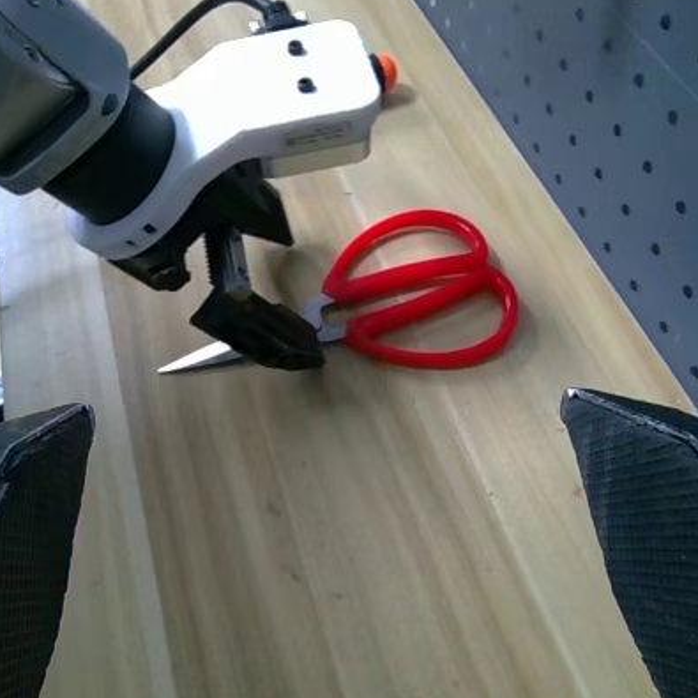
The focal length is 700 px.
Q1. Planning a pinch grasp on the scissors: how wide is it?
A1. 8.2 centimeters.

